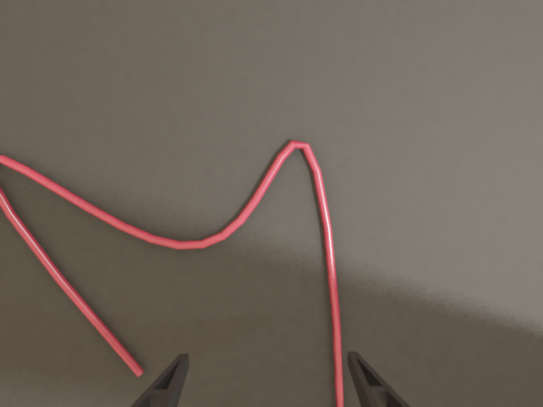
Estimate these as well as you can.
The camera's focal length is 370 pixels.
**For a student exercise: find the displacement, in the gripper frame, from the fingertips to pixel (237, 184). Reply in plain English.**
Relative to the jaws and in their own frame, pixel (237, 184) is 1.5 centimetres to the left, 6.1 centimetres up and 4.7 centimetres forward.

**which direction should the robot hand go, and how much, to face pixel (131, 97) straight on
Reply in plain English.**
Pointing the fingers straight at pixel (131, 97) calls for a shift of 6.2 centimetres to the left and 10.1 centimetres up.

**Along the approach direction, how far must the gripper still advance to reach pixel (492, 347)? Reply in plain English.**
Looking down the gripper's axis, the fingertips are behind pixel (492, 347) by 4.4 centimetres.

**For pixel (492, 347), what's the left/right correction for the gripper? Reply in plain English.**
The sideways correction needed to align the end effector with pixel (492, 347) is 11.5 centimetres to the right.

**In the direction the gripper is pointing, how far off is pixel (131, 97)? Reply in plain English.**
The gripper's remaining advance to be level with pixel (131, 97) is 4.9 centimetres.

